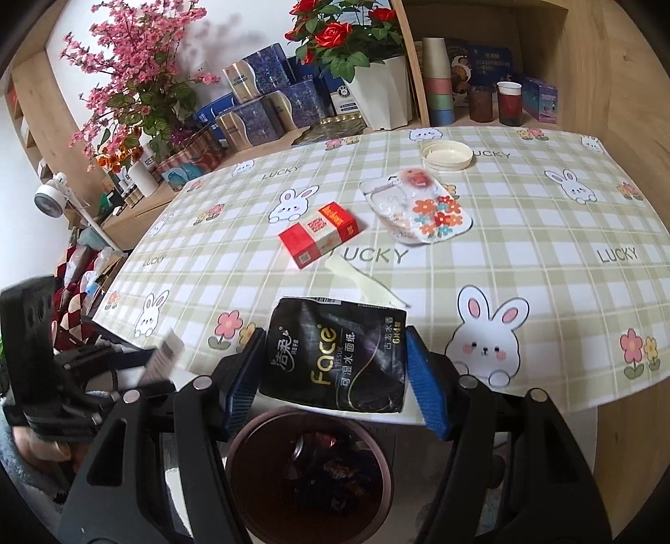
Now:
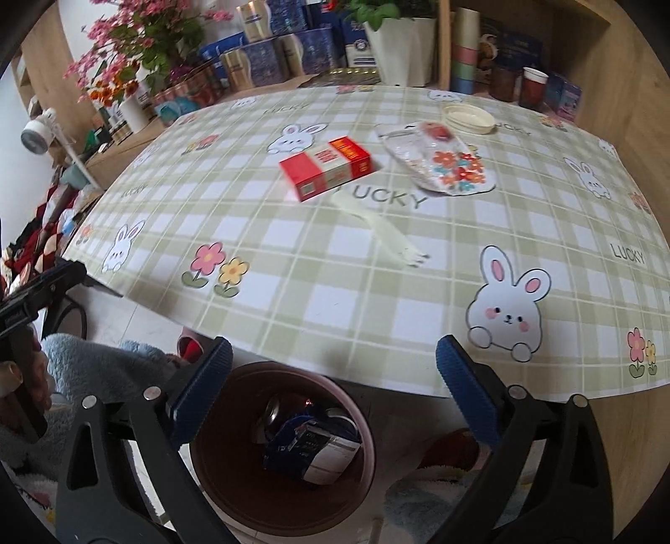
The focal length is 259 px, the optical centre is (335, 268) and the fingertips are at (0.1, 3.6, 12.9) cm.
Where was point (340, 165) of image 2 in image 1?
[329, 233]
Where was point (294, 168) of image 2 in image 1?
[291, 240]
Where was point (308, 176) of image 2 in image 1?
[303, 247]
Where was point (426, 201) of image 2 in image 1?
[407, 254]
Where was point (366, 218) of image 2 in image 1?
[355, 279]
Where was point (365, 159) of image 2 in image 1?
[351, 223]
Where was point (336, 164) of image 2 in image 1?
[325, 232]
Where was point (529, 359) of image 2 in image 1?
[506, 383]
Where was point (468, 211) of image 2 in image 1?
[446, 256]
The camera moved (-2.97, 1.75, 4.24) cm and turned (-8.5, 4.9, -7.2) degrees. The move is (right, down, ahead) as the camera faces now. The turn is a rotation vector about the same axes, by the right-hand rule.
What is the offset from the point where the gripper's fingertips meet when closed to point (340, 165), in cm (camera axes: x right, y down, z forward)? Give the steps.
In image 1: (329, 233)
Lens distortion: small
Without the rotation = (329, 233) rotated by (8.5, -4.9, 7.2) degrees = (313, 191)
Disparity in x = 313 - 340 = -27 px
Pixels from centre = 313 - 335 = -22 px
Depth = (focal length × move right - pixels from centre × move ahead) / disparity = (259 × (-2.97) - (-22) × 4.24) / (-27) = (-769.23 - (-93.28)) / (-27) = -675.95 / (-27) = 25.0 cm
Right of the camera ≈ 0.5 cm
Down from the camera ≈ -10.5 cm
Offset = (right, down, depth) - fingertips = (0.5, -10.5, 25.0) - (0.1, 3.6, 12.9) = (0.4, -14.1, 12.1) cm
Between the fingers? no
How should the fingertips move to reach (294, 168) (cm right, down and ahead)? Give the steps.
In image 1: (291, 240)
Lens distortion: too large to triangulate
Estimated depth ≈ 25.8 cm
Right of the camera ≈ -4.4 cm
Down from the camera ≈ -10.5 cm
Offset = (right, down, depth) - fingertips = (-4.4, -10.5, 25.8) - (0.1, 3.6, 12.9) = (-4.5, -14.1, 12.9) cm
Between the fingers? no
